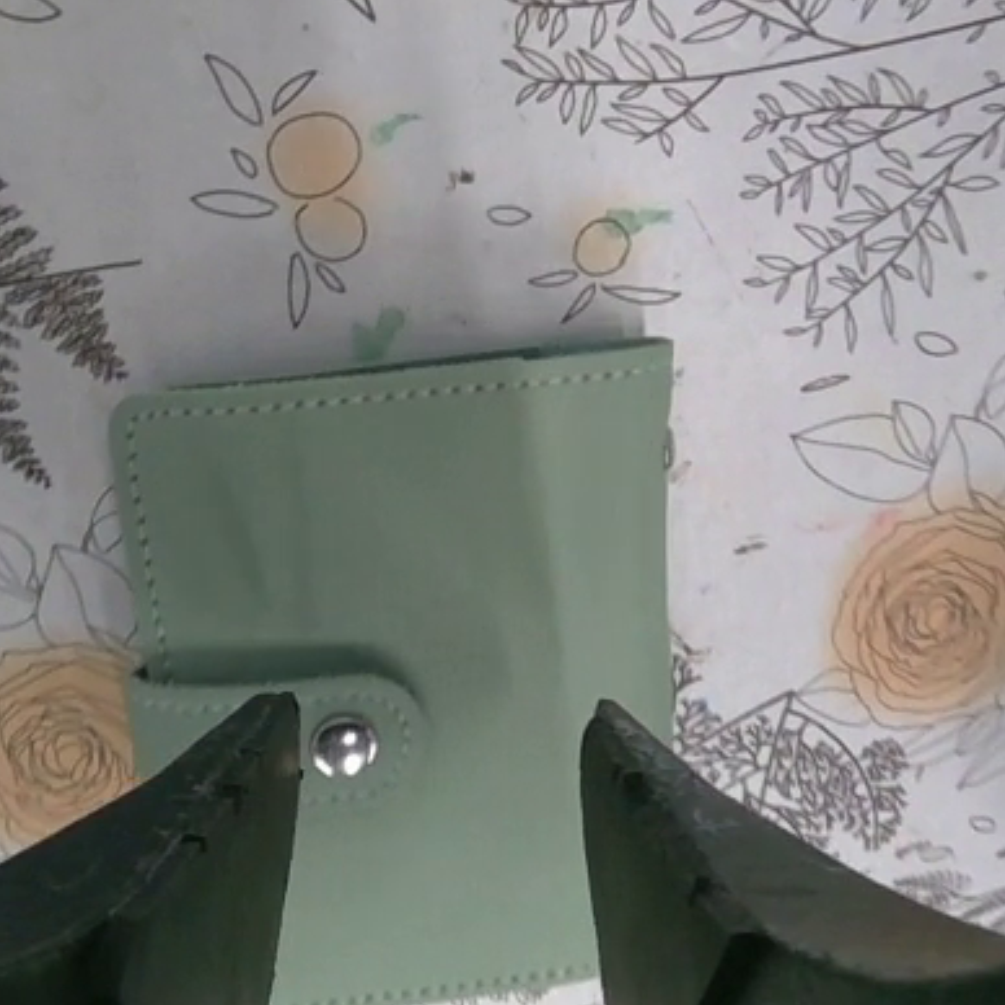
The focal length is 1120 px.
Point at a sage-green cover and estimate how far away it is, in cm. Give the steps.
Position in the image: (395, 524)
Endpoints: (133, 709), (670, 663)
Apparent span = sqrt((670 - 133)^2 + (709 - 663)^2) = 539 px
Actual span: about 8.3 cm
Depth = focal length * actual span / apparent span = 1120 * 8.3 / 539 = 17.2 cm
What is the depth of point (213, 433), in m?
0.154
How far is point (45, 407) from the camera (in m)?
0.158
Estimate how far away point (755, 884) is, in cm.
8.4
